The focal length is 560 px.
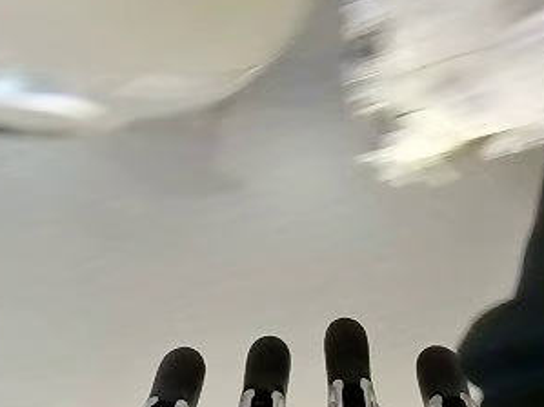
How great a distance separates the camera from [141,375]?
2.151 feet

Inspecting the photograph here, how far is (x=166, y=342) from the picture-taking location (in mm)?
651

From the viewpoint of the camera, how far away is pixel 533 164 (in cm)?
62.5

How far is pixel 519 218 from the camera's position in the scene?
631mm
